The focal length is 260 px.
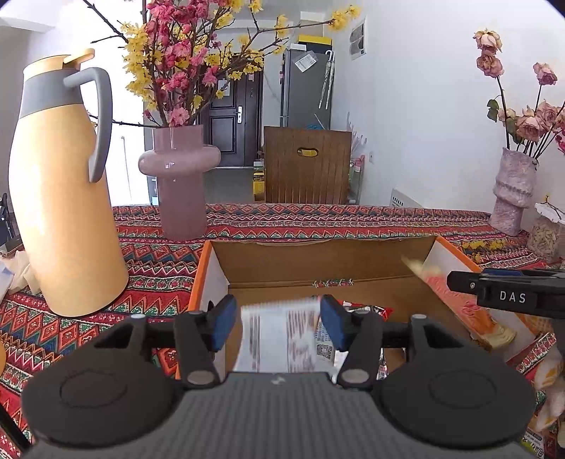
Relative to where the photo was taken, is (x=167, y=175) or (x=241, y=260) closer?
(x=241, y=260)

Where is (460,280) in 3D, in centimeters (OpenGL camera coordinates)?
(14.1, -3.5, -16.9)

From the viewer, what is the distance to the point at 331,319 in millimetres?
108

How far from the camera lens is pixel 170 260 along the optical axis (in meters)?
0.391

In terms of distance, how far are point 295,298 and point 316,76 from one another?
297.2cm

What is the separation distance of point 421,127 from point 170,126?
131.3cm

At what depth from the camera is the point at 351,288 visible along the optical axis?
0.342m

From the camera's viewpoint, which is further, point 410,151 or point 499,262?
point 410,151

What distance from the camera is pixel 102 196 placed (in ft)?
0.842

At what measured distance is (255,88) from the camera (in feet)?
13.457

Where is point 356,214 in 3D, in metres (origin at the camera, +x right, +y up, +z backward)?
(0.185, 0.050, -0.613)

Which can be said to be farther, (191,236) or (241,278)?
(191,236)

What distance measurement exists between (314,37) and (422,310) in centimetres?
330.5

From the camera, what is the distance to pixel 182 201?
0.433 metres

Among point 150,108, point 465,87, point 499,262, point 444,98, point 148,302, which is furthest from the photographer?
point 444,98

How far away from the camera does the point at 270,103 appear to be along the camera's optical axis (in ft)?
13.394

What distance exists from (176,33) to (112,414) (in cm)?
38.7

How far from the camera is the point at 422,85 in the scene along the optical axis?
1101 millimetres

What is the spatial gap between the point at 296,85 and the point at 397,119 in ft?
5.379

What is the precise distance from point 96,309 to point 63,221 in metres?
0.117

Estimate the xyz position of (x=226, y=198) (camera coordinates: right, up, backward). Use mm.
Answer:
(-624, 433, -3048)

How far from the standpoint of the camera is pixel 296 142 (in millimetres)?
1127

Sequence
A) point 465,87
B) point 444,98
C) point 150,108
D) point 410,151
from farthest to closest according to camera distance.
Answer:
point 410,151, point 444,98, point 465,87, point 150,108
